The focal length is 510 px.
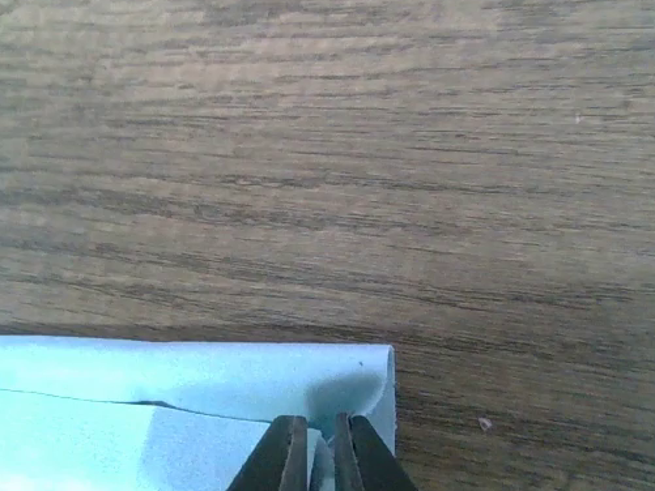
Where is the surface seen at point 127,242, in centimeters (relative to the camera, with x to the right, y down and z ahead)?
(-5.1, -0.1, 12.9)

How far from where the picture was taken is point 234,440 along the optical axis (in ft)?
0.353

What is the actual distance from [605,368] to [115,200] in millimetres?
120

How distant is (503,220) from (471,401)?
0.038 metres

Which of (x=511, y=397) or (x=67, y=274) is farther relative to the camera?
(x=67, y=274)

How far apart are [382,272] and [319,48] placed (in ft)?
0.194

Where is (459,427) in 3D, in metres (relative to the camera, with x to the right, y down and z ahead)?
(0.027, 0.037, 0.102)

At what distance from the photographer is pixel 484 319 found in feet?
0.346

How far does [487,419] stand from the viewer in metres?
0.101

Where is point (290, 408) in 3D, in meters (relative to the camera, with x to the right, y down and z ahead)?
(-0.008, 0.034, 0.106)

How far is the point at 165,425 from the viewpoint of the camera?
11.1cm

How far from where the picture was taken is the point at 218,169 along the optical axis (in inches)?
5.02

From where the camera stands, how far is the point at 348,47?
12.7 centimetres

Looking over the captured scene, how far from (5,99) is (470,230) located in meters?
0.138

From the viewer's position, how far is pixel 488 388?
102 millimetres

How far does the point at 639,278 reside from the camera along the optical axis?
3.98 inches

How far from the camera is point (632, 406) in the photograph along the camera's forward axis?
96 mm

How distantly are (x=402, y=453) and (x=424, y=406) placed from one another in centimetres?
1.1

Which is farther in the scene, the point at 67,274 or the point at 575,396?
the point at 67,274
